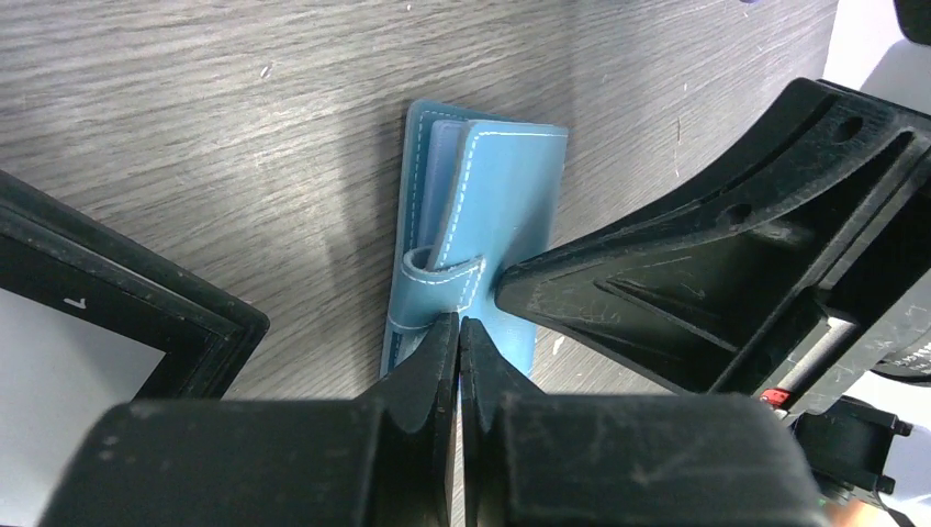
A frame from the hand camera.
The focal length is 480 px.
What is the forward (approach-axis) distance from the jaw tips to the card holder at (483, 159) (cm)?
Moving straight along its axis, the tool tip reaches the level of the card holder at (483, 159) after 2.6cm.
